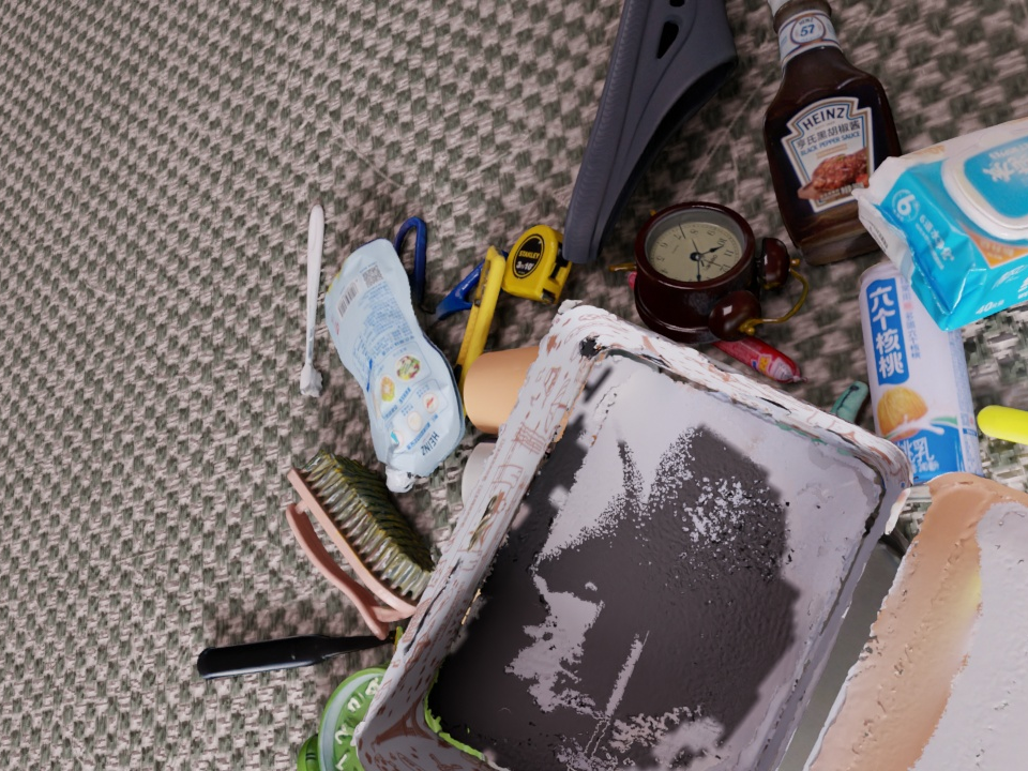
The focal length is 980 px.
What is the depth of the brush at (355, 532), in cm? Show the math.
Edges: (307, 462), (411, 616)
Actual size across the line of sight ≈ 13.9 cm
Size in the image = √((411 - 307)² + (616 - 462)²) = 186 px
Depth = focal length · actual size / size in the image = 980 · 13.9 / 186 = 73.2 cm
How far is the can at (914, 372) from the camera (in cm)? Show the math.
Edges: (885, 260), (923, 483)
Actual size across the line of sight ≈ 12.9 cm
Size in the image = √((923 - 885)² + (483 - 260)²) = 226 px
Depth = focal length · actual size / size in the image = 980 · 12.9 / 226 = 55.9 cm
